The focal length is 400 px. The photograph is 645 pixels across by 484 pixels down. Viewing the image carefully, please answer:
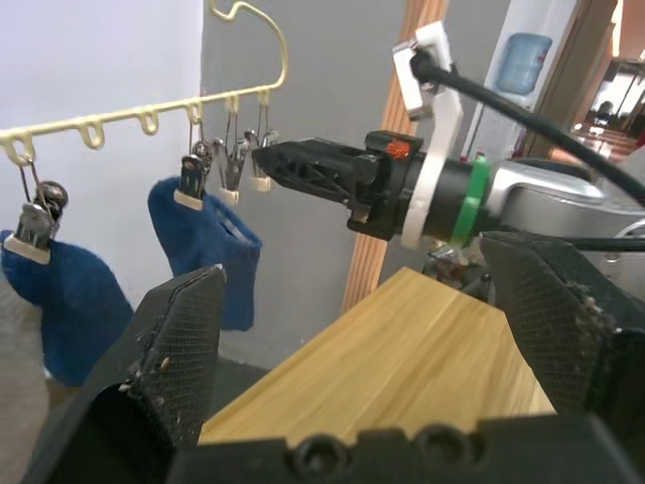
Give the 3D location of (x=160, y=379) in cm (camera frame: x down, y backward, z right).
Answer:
(2.4, -6.6, -2.7)

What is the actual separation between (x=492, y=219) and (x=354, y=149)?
0.280 ft

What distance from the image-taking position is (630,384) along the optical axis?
0.061 m

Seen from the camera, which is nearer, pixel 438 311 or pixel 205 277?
pixel 205 277

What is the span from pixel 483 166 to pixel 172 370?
0.647 feet

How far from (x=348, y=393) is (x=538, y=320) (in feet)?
1.217

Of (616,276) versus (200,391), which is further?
(616,276)

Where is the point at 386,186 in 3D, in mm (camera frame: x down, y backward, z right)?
(-29, -223, 36)

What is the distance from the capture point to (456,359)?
501mm

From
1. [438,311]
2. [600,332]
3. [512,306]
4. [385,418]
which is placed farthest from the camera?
[438,311]

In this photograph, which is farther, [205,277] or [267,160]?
[267,160]

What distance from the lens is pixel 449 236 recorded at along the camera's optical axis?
0.728 feet

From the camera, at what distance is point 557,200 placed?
0.195 meters

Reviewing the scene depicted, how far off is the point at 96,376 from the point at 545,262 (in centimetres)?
8.4

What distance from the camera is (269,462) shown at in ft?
0.168

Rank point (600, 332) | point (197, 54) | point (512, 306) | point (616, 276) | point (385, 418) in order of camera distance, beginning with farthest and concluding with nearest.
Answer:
point (197, 54) > point (385, 418) > point (616, 276) > point (512, 306) > point (600, 332)

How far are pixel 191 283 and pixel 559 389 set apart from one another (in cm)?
7.7

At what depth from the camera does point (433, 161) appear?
0.708ft

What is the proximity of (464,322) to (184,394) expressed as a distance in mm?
566

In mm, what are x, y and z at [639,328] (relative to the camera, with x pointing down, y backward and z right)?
(14, -60, 49)

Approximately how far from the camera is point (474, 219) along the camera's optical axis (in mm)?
213

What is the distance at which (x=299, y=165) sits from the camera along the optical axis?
0.232 meters

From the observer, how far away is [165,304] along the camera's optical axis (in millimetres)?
77
